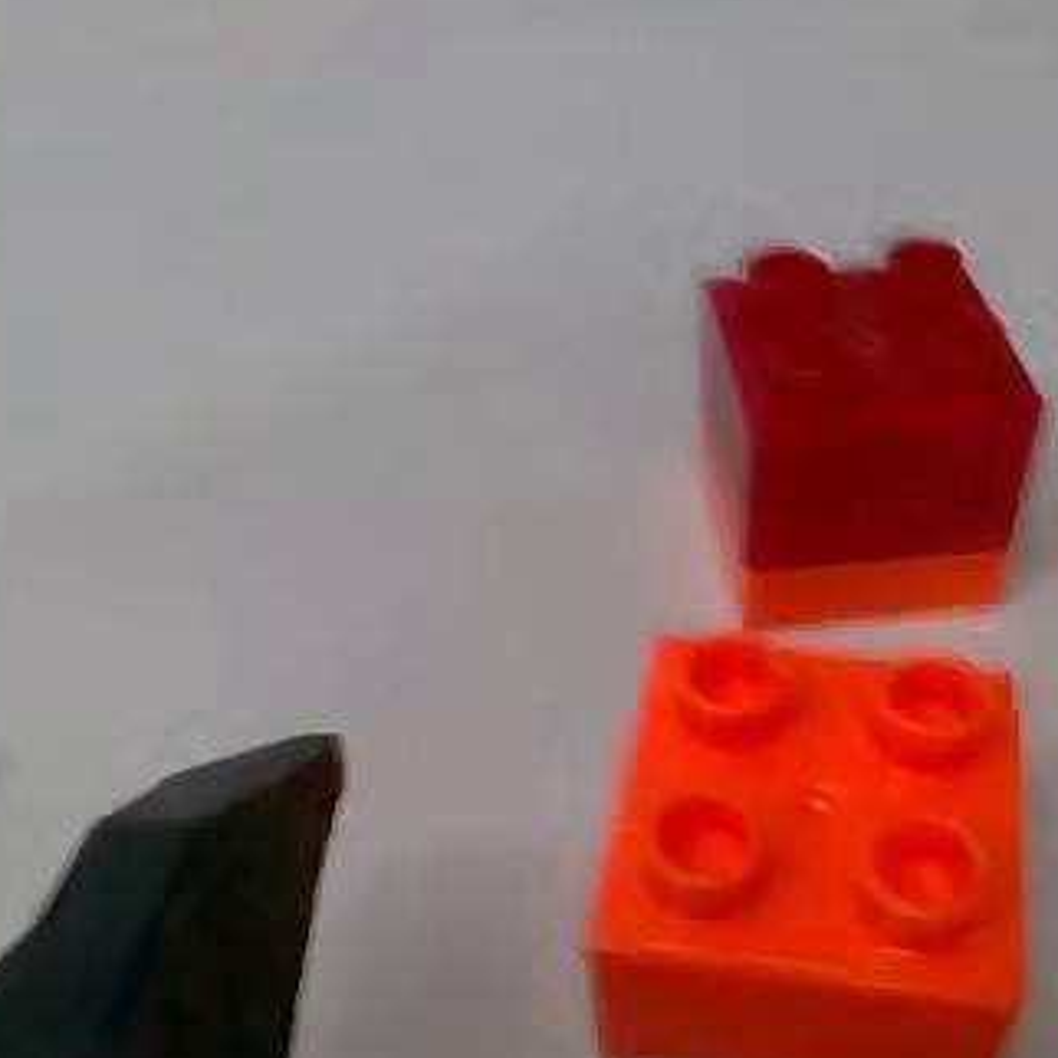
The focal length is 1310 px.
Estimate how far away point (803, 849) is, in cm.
10.2
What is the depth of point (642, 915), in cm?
9.8
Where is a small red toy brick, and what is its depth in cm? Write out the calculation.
Pixel: (809, 911)
Edge pixels: (609, 845), (1021, 893)
Span in pixels = √((1021 - 609)² + (893 - 845)²) = 415 px
Actual span ≈ 3.2 cm
Depth = focal length · actual span / span in pixels = 1310 · 3.2 / 415 = 10.1 cm
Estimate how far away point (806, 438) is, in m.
0.130
